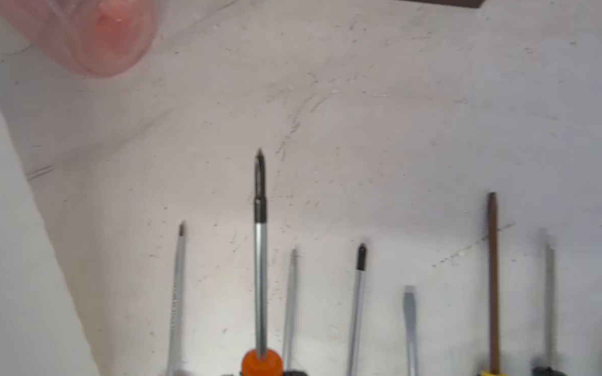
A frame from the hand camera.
Give me the range from the camera to the spot at pixel (86,155).
[a] 9.4 inches
[b] 3.7 inches
[c] 5.9 inches
[d] 2.3 inches
Answer: a
Let me know whether the spot at pixel (140,218) is farther from the camera than 20 inches.
[a] Yes
[b] No
Answer: b
How far are the spot at pixel (86,155) and the spot at pixel (83,252) from each other?
[a] 2.7 inches
[b] 1.4 inches
Answer: a
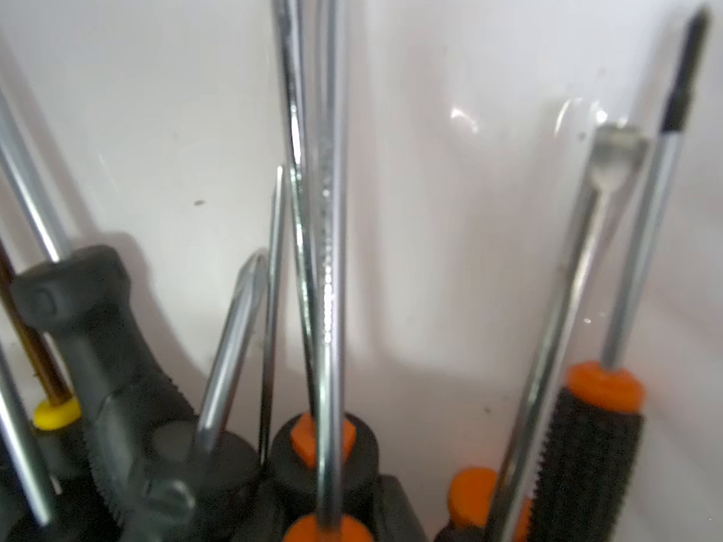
Give me the range from the camera to the spot at pixel (96,153).
[a] 1.5 inches
[b] 6.8 inches
[c] 3.1 inches
Answer: c
Let me know whether the spot at pixel (247,36) is farther from the camera than 1 inch.
[a] Yes
[b] No
Answer: a
How far are the spot at pixel (247,36) and the spot at pixel (491,86) from each other?
[a] 0.5 inches
[b] 1.8 inches
[c] 0.3 inches
[d] 1.0 inches
Answer: b
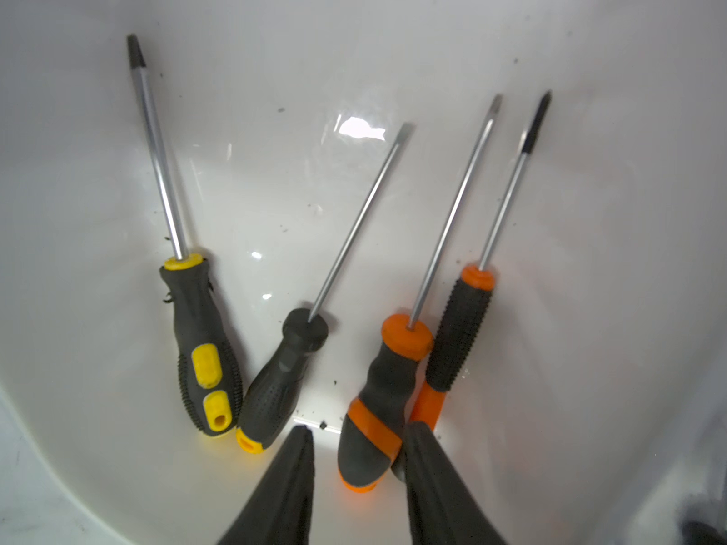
Give me the range from the camera to the spot at pixel (46,425).
[a] 1.0 inches
[b] 7.2 inches
[c] 3.8 inches
[d] 2.0 inches
Answer: c
Let me know whether the spot at pixel (286,72) is farther from the camera than 2 inches.
[a] Yes
[b] No
Answer: a
How far are the spot at pixel (591,72) and the spot at pixel (438,461) from each other?
[a] 4.5 inches
[b] 2.5 inches
[c] 8.1 inches
Answer: a
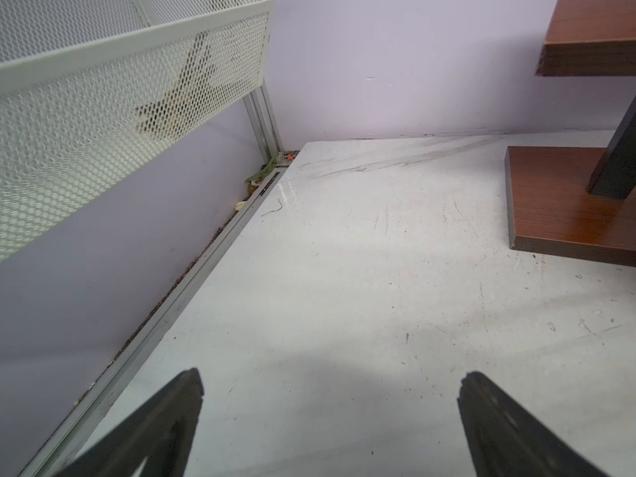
Give me the range from the camera to the spot at pixel (504,325).
[a] 7.0 inches
[b] 1.1 inches
[c] 3.8 inches
[d] 2.1 inches
Answer: a
Let me know whether the spot at pixel (84,302) is farther from the camera than 5 inches.
[a] No
[b] Yes
Answer: b
How far are the spot at pixel (56,202) and the spot at pixel (504,325) from each other?
[a] 22.5 inches
[b] 10.8 inches
[c] 97.3 inches
[d] 46.8 inches
Answer: b
